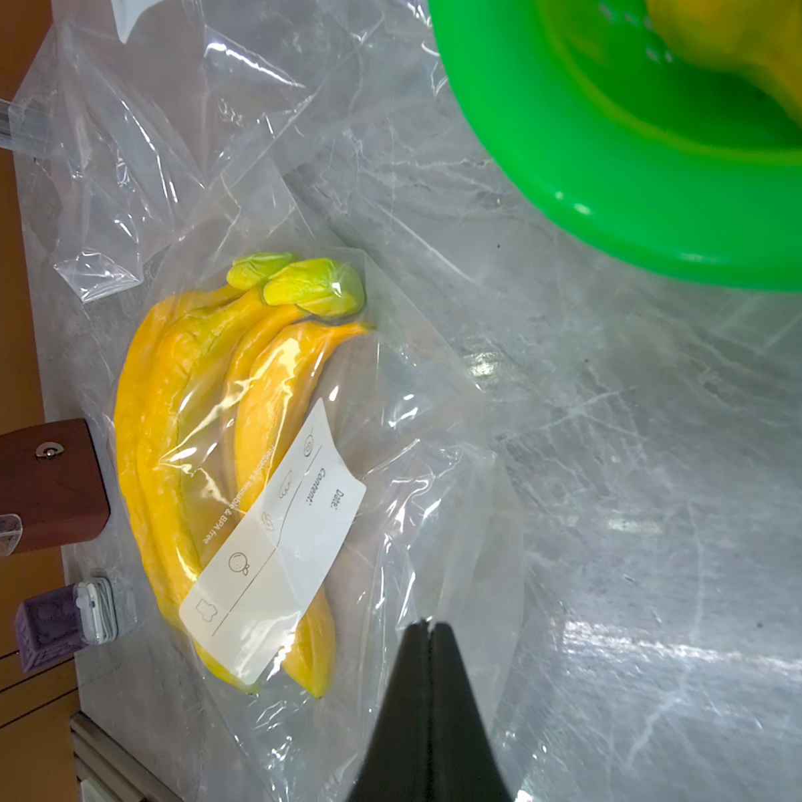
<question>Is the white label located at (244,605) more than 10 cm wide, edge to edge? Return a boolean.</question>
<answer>false</answer>
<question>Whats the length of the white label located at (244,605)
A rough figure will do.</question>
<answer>11 cm</answer>
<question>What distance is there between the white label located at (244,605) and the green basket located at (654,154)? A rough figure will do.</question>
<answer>23 cm</answer>
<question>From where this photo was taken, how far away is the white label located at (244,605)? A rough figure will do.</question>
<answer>21 cm</answer>
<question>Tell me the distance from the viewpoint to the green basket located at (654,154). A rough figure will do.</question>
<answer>6 cm</answer>
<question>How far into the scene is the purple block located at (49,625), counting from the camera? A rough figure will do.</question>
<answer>48 cm</answer>
